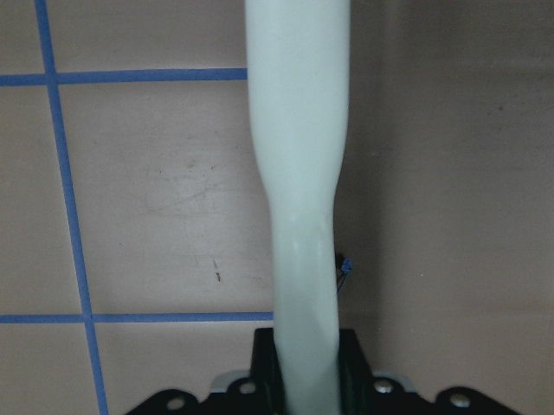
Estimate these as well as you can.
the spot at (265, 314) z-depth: 0.417 m
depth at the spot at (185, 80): 0.358 m
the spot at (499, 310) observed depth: 0.412 m
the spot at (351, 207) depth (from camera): 0.386 m
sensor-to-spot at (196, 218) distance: 0.391 m
